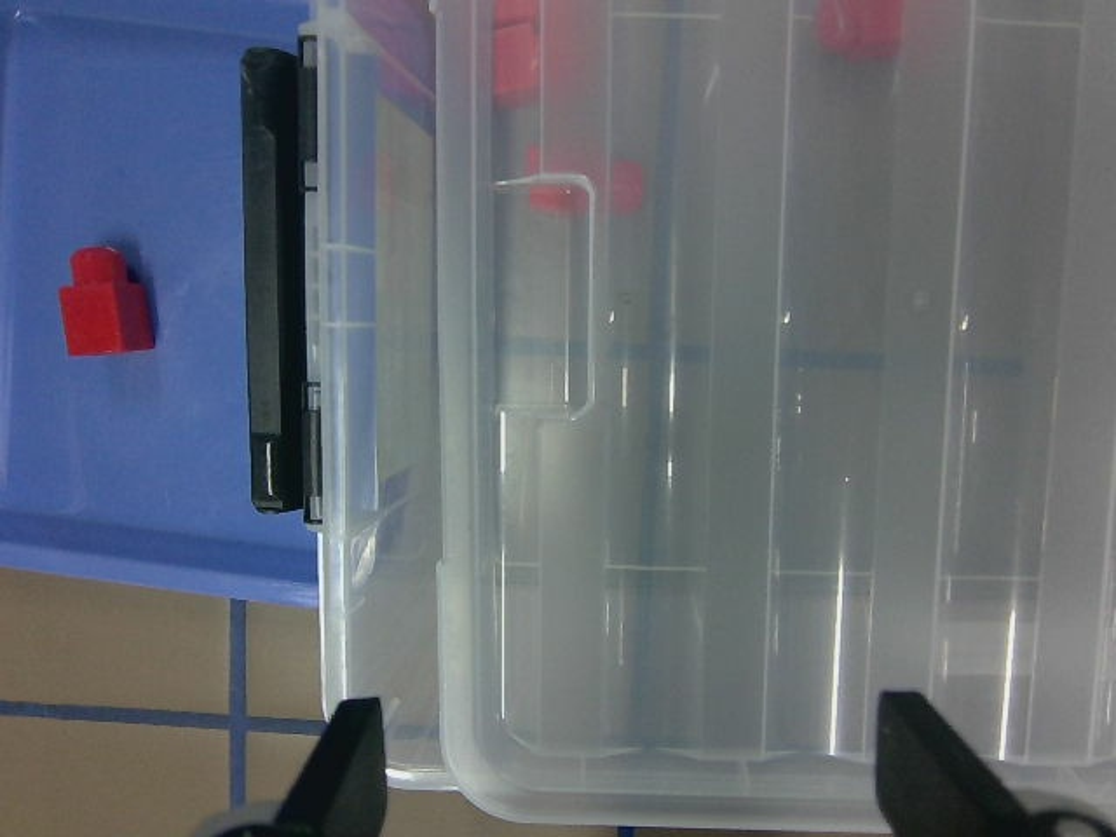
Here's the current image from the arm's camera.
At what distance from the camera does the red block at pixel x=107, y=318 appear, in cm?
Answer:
42.6 cm
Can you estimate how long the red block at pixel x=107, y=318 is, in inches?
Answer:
2.3 in
